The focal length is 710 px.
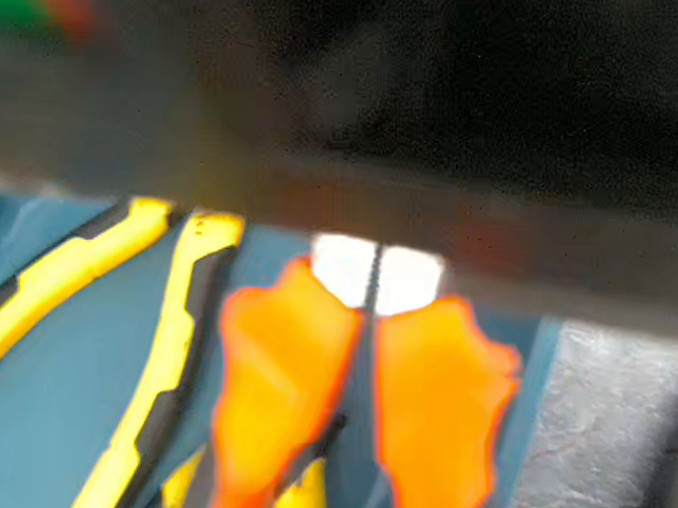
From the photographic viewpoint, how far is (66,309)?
0.706 feet

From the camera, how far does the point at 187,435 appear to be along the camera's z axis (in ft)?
0.68

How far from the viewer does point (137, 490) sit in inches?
7.84

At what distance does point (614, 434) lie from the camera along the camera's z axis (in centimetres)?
23.4

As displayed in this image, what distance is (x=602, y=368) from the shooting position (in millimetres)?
240

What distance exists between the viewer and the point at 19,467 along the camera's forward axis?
201mm

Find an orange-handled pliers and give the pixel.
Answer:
(279, 381)

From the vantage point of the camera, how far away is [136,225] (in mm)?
219
